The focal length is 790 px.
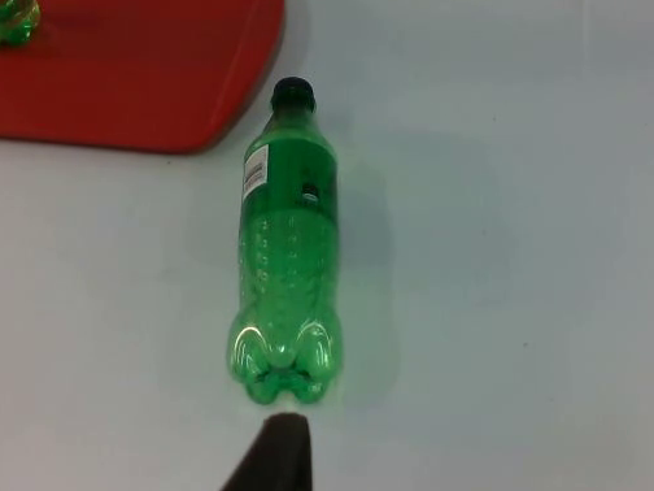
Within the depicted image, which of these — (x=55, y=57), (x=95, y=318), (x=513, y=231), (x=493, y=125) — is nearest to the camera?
(x=95, y=318)

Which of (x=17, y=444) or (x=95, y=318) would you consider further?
(x=95, y=318)

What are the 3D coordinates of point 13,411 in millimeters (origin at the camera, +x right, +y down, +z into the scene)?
(-173, 92, 444)

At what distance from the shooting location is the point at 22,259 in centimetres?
51.4

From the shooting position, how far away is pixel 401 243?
0.513 meters

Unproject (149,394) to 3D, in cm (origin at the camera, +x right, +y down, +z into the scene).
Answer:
(-9.9, 8.4, 44.8)

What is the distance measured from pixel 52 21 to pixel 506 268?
0.438 meters

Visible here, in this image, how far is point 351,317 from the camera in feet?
1.563

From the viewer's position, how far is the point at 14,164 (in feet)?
1.875

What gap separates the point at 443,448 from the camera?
420mm

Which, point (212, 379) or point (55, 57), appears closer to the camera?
point (212, 379)

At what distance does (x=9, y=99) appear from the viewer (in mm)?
611

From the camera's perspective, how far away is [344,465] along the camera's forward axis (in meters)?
0.416

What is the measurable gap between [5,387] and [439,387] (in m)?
0.244

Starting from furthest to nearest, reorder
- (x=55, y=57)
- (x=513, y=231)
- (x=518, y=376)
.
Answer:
(x=55, y=57), (x=513, y=231), (x=518, y=376)

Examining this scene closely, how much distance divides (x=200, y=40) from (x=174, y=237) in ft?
0.684

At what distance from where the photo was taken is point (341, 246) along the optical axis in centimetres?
51.3

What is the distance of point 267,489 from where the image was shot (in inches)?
3.56

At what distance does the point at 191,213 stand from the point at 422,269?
16.0 cm

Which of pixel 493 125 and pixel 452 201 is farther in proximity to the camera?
pixel 493 125

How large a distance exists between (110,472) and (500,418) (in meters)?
0.209

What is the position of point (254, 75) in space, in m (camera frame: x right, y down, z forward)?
(-0.056, -0.131, 0.614)

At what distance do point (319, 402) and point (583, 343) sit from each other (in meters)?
0.157
